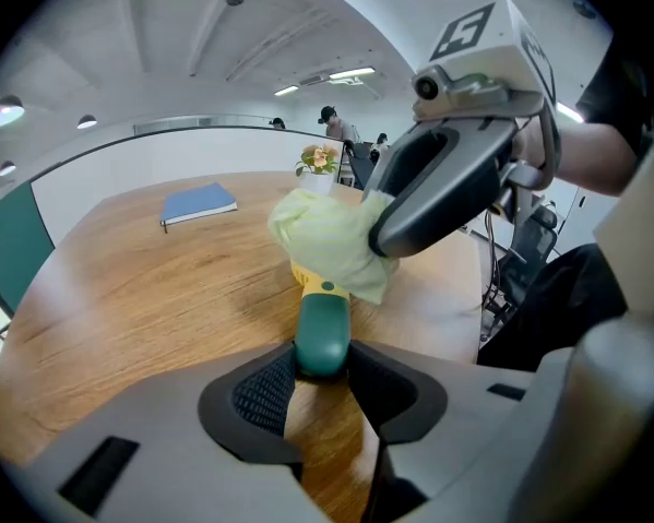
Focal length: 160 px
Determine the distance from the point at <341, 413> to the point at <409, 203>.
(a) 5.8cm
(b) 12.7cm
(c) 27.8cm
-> (b) 12.7cm
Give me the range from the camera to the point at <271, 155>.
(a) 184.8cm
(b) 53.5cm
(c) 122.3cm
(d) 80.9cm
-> (d) 80.9cm
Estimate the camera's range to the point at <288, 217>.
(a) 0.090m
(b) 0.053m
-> (a) 0.090m
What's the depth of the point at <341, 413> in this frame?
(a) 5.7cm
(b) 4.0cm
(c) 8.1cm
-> (c) 8.1cm
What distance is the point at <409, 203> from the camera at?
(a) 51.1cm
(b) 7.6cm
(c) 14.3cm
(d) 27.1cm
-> (b) 7.6cm
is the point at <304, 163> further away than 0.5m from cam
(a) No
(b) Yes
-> (a) No
